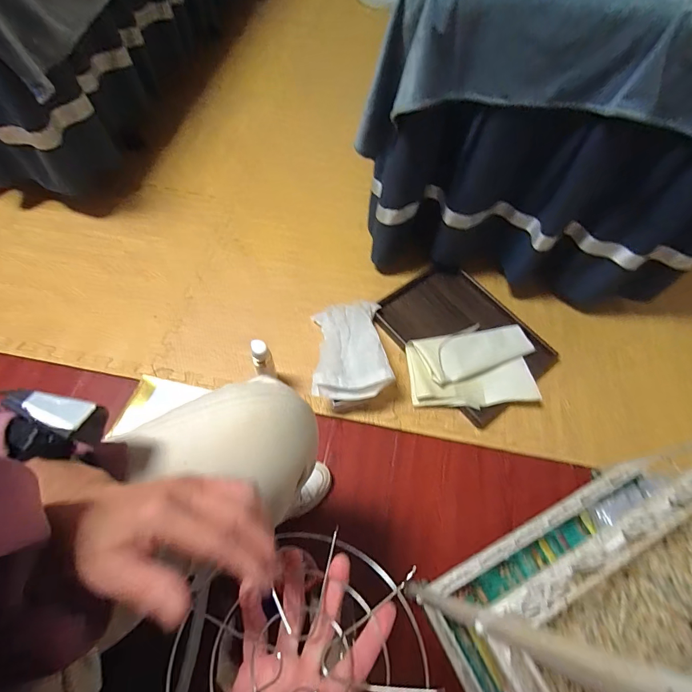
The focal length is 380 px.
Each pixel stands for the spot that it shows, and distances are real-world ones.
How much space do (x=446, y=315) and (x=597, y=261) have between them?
14.35 inches

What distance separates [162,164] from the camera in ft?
3.82

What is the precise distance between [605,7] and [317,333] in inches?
29.19

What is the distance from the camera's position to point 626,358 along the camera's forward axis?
3.165 feet

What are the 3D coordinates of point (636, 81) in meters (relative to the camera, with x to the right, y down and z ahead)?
(0.452, -0.410, 0.595)

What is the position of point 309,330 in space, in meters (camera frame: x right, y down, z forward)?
(-0.090, -0.037, 0.942)

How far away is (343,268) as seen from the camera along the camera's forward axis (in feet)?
3.44

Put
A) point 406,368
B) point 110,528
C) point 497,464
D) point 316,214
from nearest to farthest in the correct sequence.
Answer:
1. point 110,528
2. point 497,464
3. point 406,368
4. point 316,214

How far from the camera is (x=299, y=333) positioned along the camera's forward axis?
0.94 meters

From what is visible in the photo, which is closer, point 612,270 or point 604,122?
point 604,122

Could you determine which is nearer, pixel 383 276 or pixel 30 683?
pixel 30 683

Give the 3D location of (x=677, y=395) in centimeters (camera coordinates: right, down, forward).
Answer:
(79.8, 12.1, 91.0)

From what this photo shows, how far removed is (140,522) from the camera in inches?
9.25

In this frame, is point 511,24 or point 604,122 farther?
point 604,122

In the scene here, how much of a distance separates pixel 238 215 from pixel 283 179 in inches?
7.97

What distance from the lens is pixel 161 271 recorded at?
1015 mm

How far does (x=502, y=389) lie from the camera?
2.907 ft

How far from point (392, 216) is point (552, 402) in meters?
0.58

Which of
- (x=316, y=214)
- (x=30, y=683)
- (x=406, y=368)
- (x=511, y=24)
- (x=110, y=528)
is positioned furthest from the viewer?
(x=316, y=214)

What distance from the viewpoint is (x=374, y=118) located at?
2.553ft

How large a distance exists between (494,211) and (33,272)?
3.731ft

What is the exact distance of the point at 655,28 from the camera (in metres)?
0.55

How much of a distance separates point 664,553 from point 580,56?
702 millimetres
